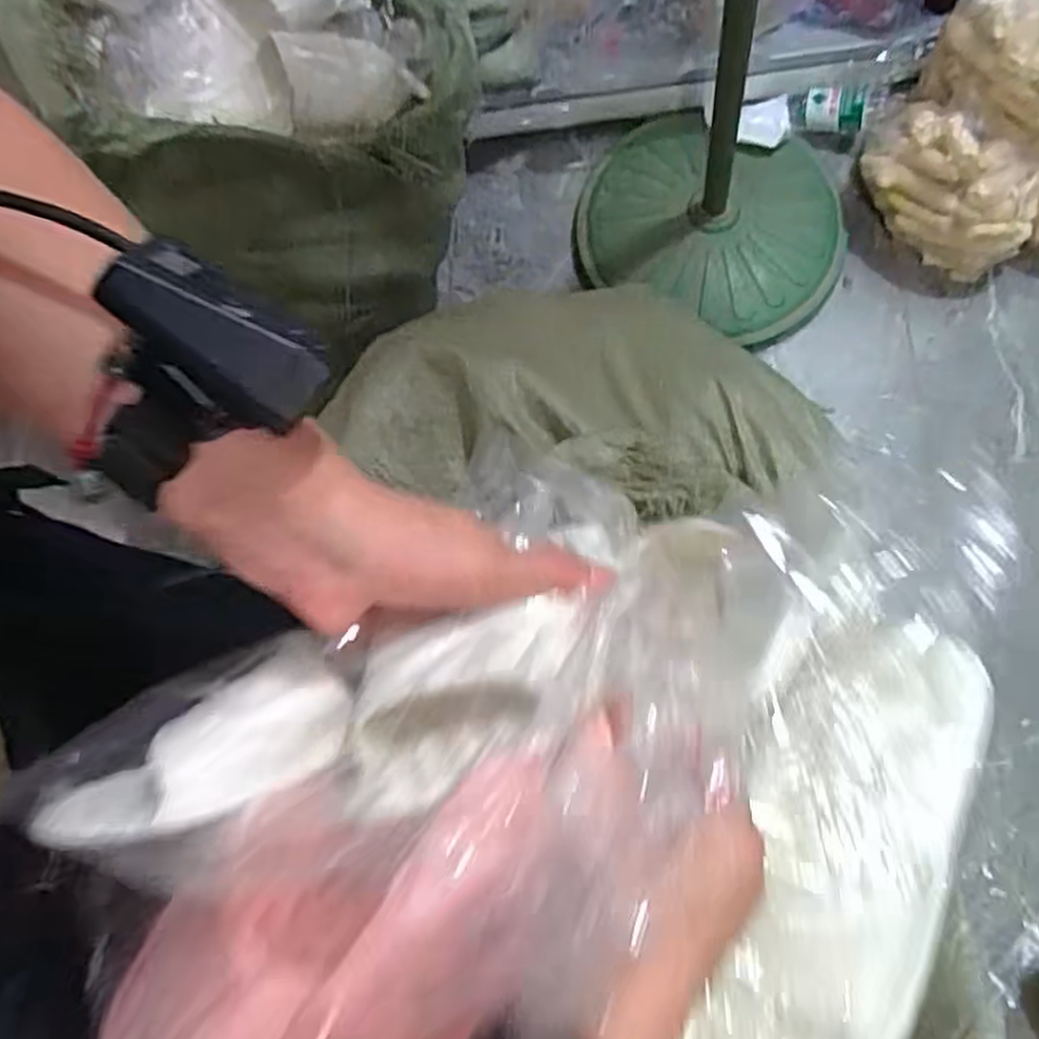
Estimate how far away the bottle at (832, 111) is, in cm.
130.2
